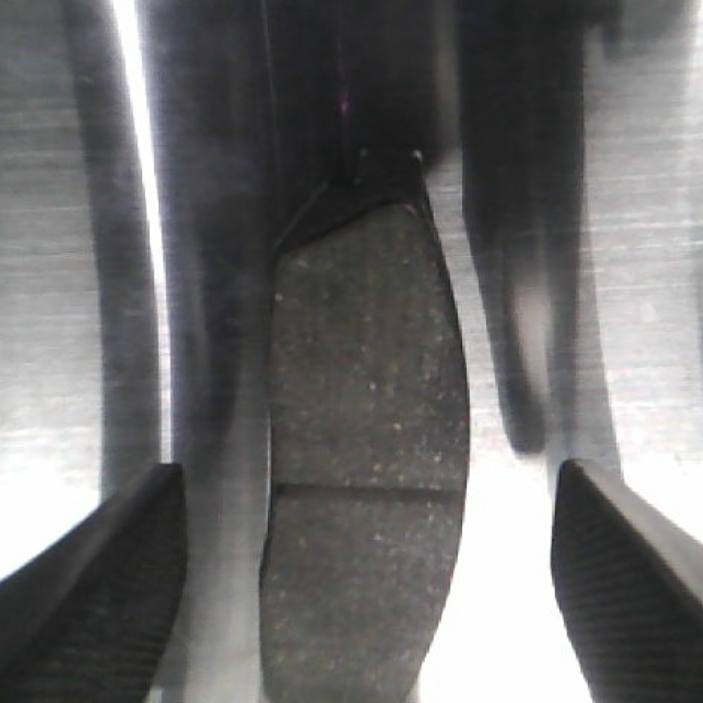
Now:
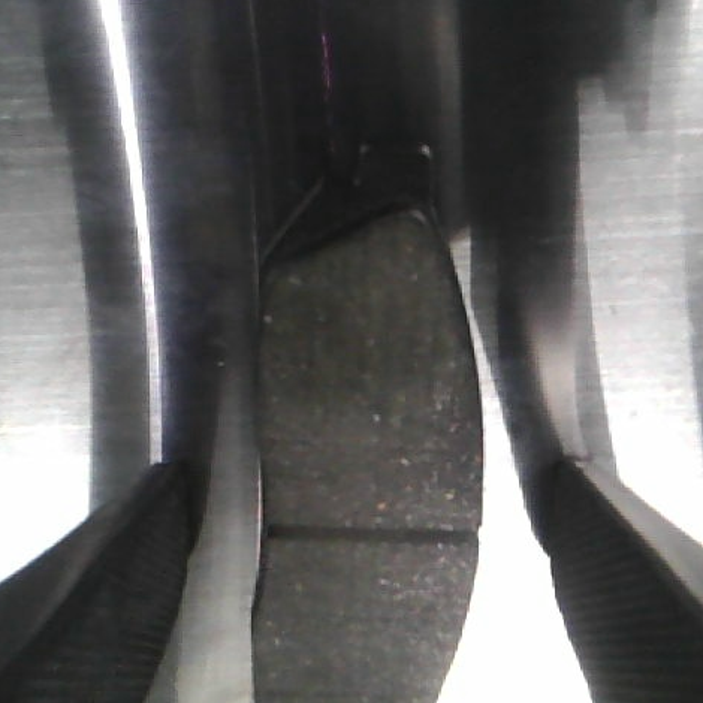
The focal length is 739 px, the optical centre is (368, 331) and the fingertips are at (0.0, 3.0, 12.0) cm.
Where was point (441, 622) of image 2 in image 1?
[431, 577]
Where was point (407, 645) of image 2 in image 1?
[400, 598]
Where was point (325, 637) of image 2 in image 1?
[325, 590]
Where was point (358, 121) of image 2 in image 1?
[361, 128]
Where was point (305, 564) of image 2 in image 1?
[309, 521]
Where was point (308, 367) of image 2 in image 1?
[313, 340]
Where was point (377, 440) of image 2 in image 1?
[373, 406]
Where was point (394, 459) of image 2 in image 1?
[388, 424]
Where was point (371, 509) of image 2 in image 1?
[367, 469]
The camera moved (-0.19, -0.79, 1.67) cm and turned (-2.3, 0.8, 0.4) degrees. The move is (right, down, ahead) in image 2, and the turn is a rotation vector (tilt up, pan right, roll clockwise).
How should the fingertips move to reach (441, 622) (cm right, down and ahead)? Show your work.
Match in image 1: (431, 577)
Lens distortion: small
Without the rotation = (431, 577) rotated by (2.3, -0.8, -0.4) degrees = (421, 544)
Shift in y = 544 − 622 = -78 px
Pixels from centre = 544 − 331 = 213 px
Depth = (focal length × move down − pixels from centre × move ahead) / shift = (739 × (-0.79) − 213 × 1.67) / (-78) = (-583.81 − 355.71) / (-78) = -939.52 / (-78) = 12.0 cm
Right of the camera = (x − centre x) × depth / focal length = (441 − 368) × 12.0 / 739 = 1.2 cm
Down from the camera = (y − centre y) × depth / focal length = (622 − 331) × 12.0 / 739 = 4.7 cm
Offset = (right, down, depth) − fingertips = (1.2, 4.7, 12.0) − (0.0, 3.0, 12.0) = (1.2, 1.7, 0.0) cm
Between the fingers? maybe
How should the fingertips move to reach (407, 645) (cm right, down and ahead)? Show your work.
Match in image 1: (400, 598)
Lens distortion: small
Without the rotation = (400, 598) rotated by (2.3, -0.8, -0.4) degrees = (391, 565)
Shift in y = 565 − 645 = -80 px
Pixels from centre = 565 − 331 = 234 px
Depth = (focal length × move down − pixels from centre × move ahead) / shift = (739 × (-0.79) − 234 × 1.67) / (-80) = (-583.81 − 390.78) / (-80) = -974.59 / (-80) = 12.2 cm
Right of the camera = (x − centre x) × depth / focal length = (407 − 368) × 12.2 / 739 = 0.6 cm
Down from the camera = (y − centre y) × depth / focal length = (645 − 331) × 12.2 / 739 = 5.2 cm
Offset = (right, down, depth) − fingertips = (0.6, 5.2, 12.2) − (0.0, 3.0, 12.0) = (0.6, 2.2, 0.2) cm
Between the fingers? no
